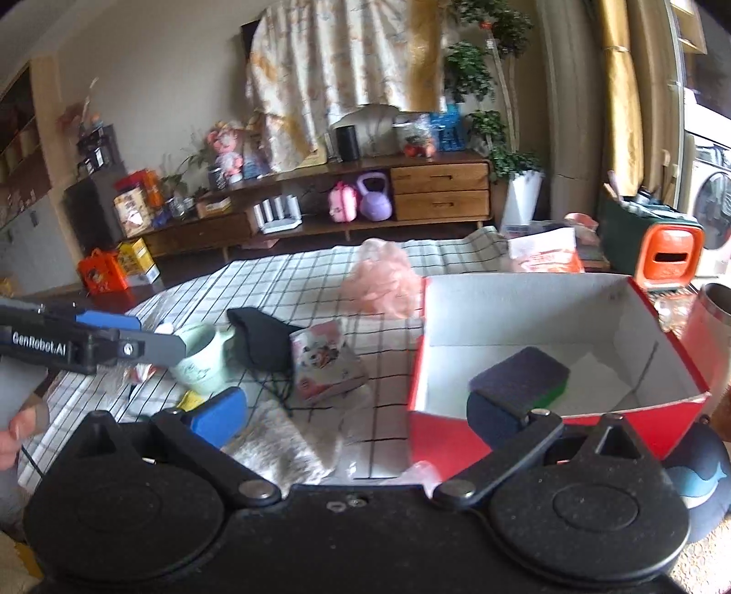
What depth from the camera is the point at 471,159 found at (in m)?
1.541

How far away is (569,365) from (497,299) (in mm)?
129

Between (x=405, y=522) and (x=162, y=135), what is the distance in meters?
2.655

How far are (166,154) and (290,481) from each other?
2516 millimetres

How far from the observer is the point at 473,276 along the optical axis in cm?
38.2

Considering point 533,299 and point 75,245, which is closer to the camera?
point 533,299

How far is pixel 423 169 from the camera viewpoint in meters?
1.590

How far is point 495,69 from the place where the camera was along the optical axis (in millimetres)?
1336

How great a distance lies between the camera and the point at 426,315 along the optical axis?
333mm

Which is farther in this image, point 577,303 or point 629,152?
point 629,152

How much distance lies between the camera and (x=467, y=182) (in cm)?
158.8

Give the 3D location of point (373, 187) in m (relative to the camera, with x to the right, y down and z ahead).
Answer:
(0.072, -0.668, 1.752)

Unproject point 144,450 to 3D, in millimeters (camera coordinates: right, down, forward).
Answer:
(-61, 39, 77)

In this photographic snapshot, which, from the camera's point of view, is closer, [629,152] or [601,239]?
[601,239]

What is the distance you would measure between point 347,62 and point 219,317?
5.335ft

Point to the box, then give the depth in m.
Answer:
[525, 311], 0.389 m

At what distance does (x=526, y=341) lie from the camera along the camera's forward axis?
1.353 ft

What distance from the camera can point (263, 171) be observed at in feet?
6.362

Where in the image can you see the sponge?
(521, 379)
